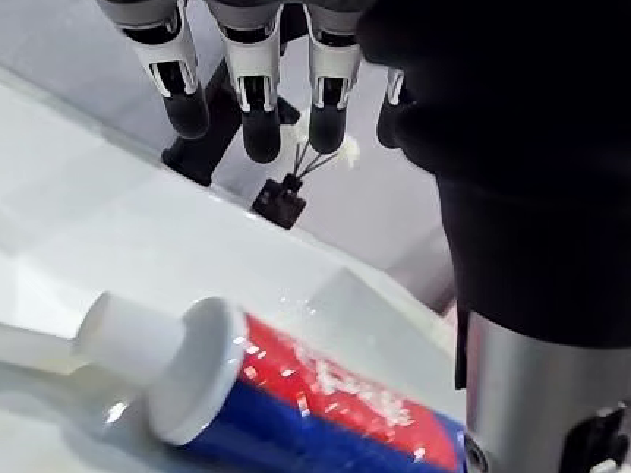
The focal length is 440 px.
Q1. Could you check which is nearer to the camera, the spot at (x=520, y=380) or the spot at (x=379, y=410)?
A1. The spot at (x=520, y=380)

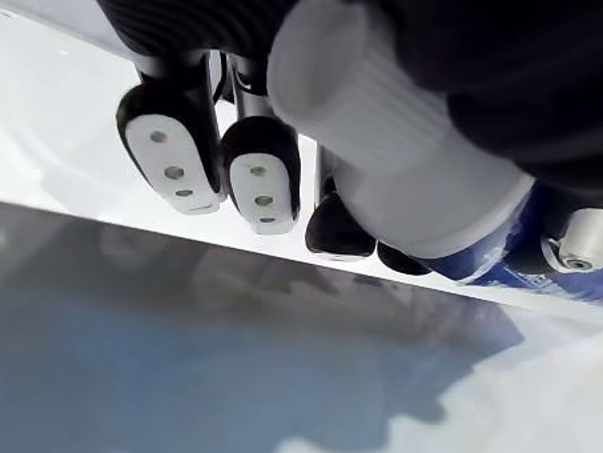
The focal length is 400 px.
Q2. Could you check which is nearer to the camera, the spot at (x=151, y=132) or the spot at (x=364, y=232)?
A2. The spot at (x=151, y=132)

